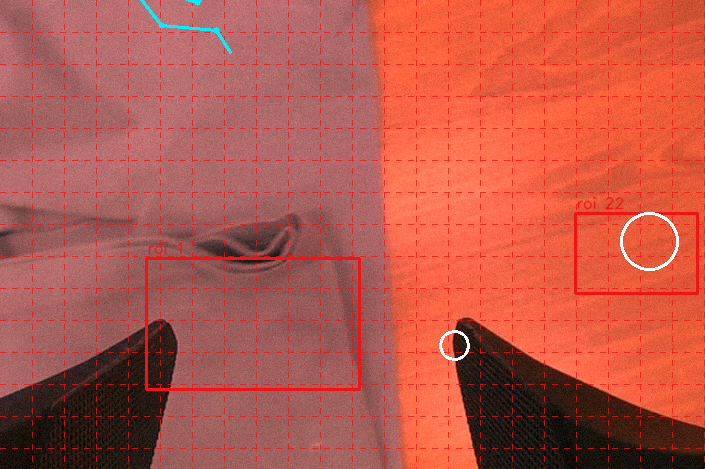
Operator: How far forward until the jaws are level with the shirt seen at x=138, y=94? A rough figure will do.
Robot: 148 mm
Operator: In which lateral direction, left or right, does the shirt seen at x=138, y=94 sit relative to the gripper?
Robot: Left
